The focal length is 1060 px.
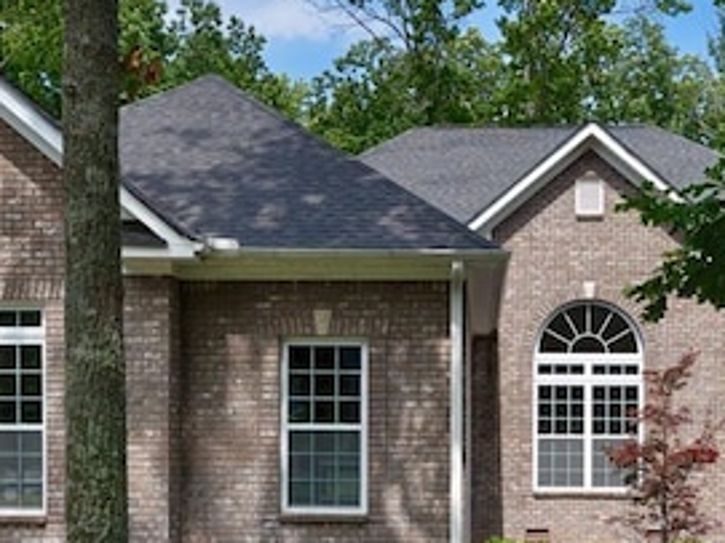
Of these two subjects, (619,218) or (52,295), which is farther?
(619,218)

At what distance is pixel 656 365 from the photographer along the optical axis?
54.8ft

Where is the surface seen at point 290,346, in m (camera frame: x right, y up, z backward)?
(-0.77, -0.82, -11.47)

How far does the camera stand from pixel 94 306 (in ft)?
19.1

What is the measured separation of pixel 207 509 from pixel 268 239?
293cm

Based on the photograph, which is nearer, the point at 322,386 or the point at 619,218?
the point at 322,386

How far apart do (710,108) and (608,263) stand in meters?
30.6

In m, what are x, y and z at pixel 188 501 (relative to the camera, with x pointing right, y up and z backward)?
(-1.83, -2.44, -11.16)

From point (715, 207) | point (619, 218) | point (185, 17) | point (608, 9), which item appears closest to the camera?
point (715, 207)

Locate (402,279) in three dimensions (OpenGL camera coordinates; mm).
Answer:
(435, -96, -11325)

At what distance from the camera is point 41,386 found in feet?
35.1

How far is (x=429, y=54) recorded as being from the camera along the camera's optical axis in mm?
34053

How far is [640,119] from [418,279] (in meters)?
25.6

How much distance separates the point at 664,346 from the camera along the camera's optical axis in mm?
16791

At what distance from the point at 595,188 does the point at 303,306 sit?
7.44m

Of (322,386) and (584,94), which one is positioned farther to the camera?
(584,94)

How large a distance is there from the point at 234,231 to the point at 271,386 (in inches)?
65.8

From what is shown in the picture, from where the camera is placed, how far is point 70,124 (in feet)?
19.6

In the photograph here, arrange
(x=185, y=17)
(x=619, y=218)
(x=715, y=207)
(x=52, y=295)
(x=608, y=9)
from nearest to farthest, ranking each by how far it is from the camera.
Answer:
(x=715, y=207), (x=52, y=295), (x=619, y=218), (x=608, y=9), (x=185, y=17)

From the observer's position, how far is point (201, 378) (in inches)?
445

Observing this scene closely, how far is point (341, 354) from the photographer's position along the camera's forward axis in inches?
451

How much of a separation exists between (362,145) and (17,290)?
23.4 meters

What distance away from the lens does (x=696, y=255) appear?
5657 mm
